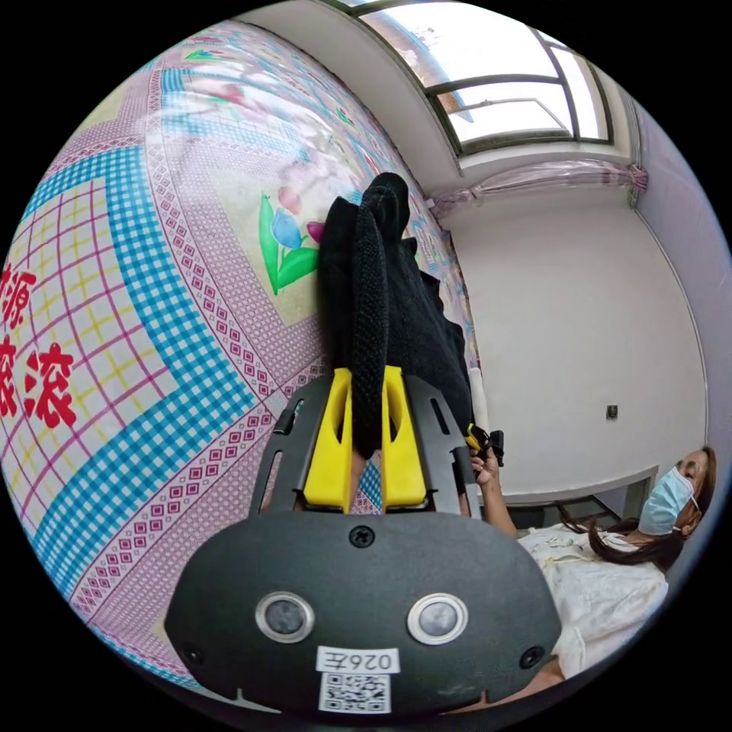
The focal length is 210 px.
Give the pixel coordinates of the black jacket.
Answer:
(389, 306)

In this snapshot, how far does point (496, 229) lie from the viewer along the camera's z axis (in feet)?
4.897

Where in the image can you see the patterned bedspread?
(152,306)

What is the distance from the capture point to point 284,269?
0.592ft
